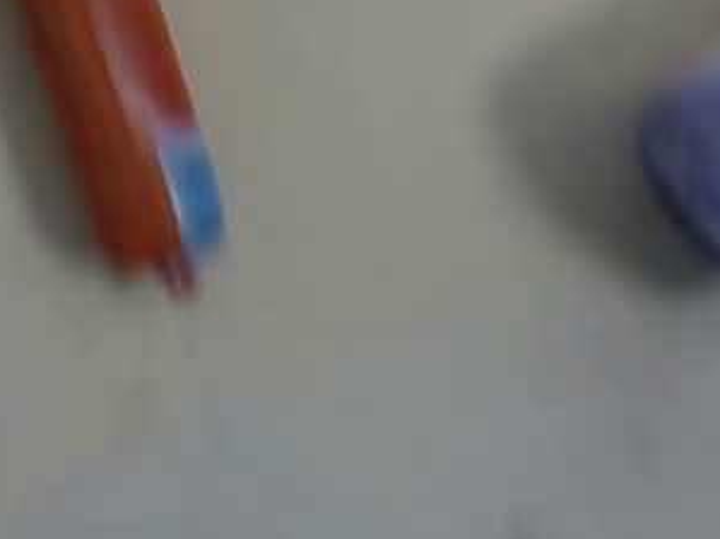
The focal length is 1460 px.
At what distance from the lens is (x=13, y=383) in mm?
309

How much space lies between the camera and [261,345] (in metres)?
0.32

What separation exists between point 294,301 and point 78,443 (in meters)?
0.06

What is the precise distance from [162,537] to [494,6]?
5.61 inches

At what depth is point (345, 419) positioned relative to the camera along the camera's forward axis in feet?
1.08

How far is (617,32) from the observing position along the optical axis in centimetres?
35.1

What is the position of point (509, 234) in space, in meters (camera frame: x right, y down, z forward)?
(0.034, -0.008, 0.341)

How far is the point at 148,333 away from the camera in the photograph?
1.040 ft

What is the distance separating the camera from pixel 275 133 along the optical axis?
32.7cm

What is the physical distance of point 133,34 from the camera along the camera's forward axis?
0.30 m

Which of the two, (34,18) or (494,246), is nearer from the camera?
(34,18)

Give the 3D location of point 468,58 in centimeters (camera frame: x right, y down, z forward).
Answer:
(2.5, -4.9, 34.0)

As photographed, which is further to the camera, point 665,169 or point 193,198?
point 665,169

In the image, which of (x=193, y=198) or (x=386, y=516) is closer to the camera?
(x=193, y=198)

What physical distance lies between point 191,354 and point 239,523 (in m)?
0.04

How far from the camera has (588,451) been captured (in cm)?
34.3

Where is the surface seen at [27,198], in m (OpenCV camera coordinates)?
(-0.071, -0.015, 0.311)

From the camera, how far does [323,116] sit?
0.33 m

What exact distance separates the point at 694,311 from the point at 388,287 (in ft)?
0.24

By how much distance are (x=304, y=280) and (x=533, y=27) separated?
81 mm

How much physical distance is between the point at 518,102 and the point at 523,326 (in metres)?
0.05
